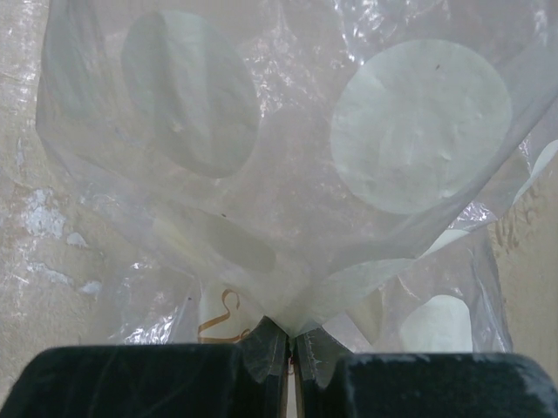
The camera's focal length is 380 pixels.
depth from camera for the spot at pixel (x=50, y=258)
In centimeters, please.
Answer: roughly 19.1 centimeters
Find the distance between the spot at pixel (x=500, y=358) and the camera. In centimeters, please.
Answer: roughly 3.3 centimeters
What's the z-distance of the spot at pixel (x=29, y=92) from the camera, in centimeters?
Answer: roughly 19.5 centimeters
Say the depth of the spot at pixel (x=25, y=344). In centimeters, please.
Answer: roughly 18.6 centimeters
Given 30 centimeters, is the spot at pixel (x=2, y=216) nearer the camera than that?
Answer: yes
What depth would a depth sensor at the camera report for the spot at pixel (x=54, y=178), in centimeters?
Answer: roughly 19.5 centimeters
